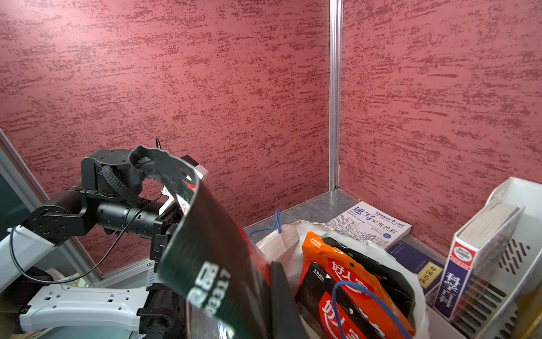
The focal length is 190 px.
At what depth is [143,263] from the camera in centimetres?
68.7

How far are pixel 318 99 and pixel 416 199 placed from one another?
0.477m

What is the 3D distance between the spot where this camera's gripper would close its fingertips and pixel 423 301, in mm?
274

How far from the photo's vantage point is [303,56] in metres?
0.695

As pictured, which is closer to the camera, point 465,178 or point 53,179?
point 465,178

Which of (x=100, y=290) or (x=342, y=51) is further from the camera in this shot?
(x=342, y=51)

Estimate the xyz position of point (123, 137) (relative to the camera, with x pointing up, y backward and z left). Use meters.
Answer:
(0.079, -0.558, 0.425)

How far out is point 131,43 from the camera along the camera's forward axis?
49.7 centimetres

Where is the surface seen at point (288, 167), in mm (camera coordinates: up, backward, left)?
(-7, -830, -92)

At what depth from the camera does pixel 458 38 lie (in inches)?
16.58

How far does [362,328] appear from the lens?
1.004 feet

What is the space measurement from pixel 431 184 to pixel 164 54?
0.847 meters

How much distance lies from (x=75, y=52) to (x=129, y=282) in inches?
25.35

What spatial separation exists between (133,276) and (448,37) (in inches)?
43.45

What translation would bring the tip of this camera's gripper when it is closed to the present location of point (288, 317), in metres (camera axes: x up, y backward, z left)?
(0.004, 0.032, -0.006)

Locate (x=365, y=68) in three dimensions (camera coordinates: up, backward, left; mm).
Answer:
(309, -644, -333)

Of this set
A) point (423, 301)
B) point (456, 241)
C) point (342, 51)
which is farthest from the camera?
point (342, 51)

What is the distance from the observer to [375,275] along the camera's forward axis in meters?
0.309

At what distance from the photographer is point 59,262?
59.5 centimetres

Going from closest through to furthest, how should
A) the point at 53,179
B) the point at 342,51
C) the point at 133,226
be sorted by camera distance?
the point at 133,226 → the point at 53,179 → the point at 342,51

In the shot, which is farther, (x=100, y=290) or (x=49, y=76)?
(x=49, y=76)

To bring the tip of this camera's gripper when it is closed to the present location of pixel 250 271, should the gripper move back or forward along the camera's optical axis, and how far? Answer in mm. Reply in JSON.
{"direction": "back", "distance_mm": 29}

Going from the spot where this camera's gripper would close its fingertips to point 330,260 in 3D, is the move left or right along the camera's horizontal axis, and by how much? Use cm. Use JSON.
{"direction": "right", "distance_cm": 11.7}

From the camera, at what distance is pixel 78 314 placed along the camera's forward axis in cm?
35.9

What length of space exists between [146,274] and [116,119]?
1.581ft

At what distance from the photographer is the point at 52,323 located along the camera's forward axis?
0.346 meters

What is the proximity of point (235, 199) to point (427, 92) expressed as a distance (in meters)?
0.692
